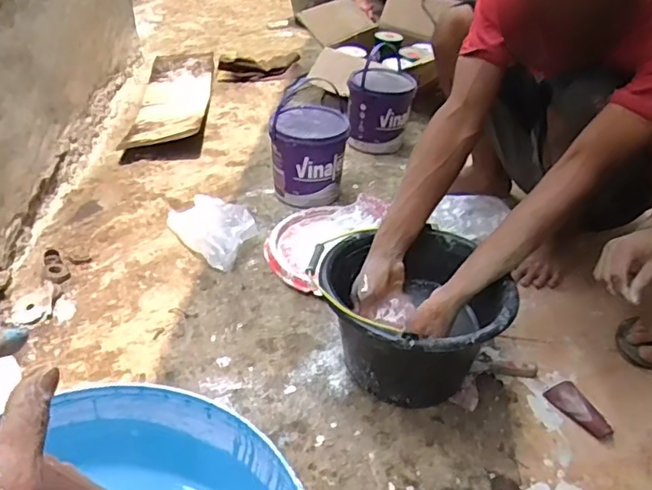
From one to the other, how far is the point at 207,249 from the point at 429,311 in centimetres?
51.2

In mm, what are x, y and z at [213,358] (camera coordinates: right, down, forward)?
(-192, 194, 971)

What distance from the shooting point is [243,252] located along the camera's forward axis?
1.209 metres

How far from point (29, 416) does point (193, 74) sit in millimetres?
1835

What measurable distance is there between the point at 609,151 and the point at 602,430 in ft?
1.418

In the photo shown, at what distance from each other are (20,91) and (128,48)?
88.2 cm

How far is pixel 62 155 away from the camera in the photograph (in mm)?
1360

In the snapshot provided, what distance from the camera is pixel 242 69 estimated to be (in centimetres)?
194.9

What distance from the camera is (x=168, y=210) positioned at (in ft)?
4.319

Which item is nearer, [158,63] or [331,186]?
[331,186]

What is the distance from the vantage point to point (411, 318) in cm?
88.9

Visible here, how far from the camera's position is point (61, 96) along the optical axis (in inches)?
53.32

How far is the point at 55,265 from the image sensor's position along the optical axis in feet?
3.755

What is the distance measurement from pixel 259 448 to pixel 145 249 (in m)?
0.851

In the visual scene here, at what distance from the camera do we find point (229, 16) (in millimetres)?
2630

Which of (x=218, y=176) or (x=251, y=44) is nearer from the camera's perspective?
(x=218, y=176)

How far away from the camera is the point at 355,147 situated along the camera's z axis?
1.600 m

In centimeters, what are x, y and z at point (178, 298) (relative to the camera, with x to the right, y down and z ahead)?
(-28.1, 10.2, 108.4)

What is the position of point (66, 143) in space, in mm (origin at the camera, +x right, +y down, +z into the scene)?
(-632, -246, 1381)

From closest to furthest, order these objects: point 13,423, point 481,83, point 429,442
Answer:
point 13,423, point 429,442, point 481,83

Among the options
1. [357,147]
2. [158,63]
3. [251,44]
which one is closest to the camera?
[357,147]

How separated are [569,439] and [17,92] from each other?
3.912ft

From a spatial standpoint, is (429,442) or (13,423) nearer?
(13,423)
